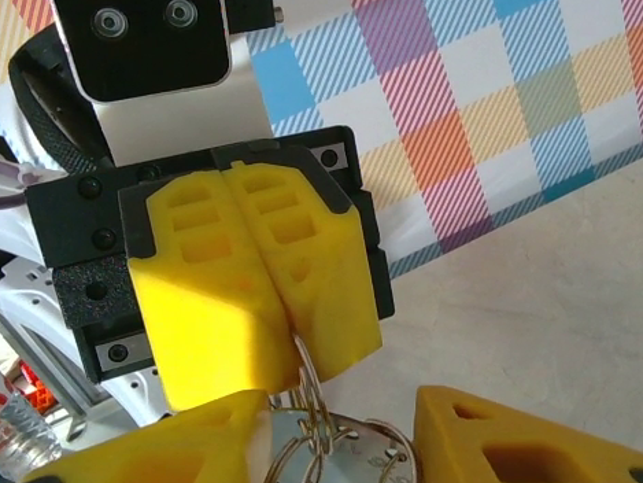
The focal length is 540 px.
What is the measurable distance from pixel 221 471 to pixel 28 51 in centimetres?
20.5

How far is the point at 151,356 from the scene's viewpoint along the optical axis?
170mm

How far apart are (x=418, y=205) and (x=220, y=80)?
0.63 meters

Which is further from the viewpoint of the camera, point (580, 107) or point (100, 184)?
point (580, 107)

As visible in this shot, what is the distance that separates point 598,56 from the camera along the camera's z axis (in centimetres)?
73.0

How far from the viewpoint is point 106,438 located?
70.1 cm

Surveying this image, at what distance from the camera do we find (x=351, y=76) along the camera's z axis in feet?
2.21

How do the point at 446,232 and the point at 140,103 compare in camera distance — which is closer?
the point at 140,103

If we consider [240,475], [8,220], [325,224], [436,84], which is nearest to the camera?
[240,475]

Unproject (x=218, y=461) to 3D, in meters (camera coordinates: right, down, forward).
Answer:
(-0.013, 0.028, 0.069)

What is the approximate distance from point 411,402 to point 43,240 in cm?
46.1

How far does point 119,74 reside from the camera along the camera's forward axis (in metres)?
0.15

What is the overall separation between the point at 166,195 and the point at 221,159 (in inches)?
1.18

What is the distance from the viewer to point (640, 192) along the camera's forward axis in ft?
2.22

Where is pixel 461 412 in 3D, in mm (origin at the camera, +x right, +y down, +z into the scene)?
(21, 26, 82)

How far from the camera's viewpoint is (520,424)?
75 mm

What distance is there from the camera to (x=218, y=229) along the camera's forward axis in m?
0.12

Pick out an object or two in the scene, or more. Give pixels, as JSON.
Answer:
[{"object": "keyring", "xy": [316, 431]}]
